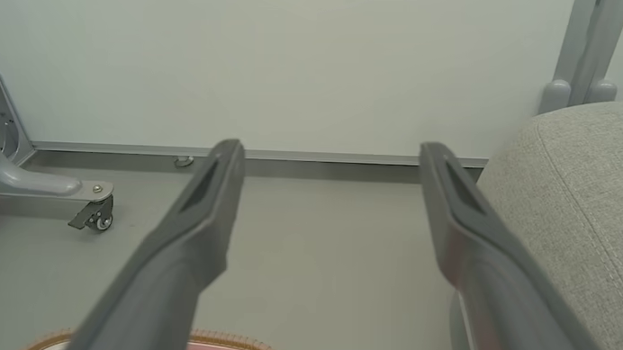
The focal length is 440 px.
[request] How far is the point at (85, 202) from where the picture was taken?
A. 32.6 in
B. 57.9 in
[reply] A
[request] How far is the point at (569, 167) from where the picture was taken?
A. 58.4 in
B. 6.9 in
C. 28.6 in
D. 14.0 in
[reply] D
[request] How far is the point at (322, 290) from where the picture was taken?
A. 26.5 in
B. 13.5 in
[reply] A
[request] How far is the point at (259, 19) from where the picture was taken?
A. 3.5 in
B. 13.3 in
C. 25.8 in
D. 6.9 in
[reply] C
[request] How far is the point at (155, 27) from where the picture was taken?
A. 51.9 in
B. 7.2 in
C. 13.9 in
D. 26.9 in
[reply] D
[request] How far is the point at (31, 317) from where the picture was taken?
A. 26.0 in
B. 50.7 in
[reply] A
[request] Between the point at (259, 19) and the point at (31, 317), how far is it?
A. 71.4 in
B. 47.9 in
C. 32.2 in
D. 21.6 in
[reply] D
